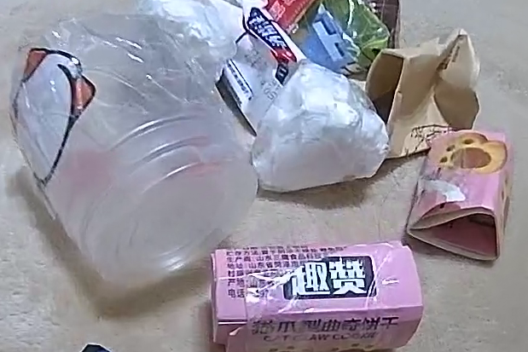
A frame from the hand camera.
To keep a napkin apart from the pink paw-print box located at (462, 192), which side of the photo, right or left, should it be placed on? Left.
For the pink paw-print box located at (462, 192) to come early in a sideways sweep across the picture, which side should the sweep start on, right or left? Right.
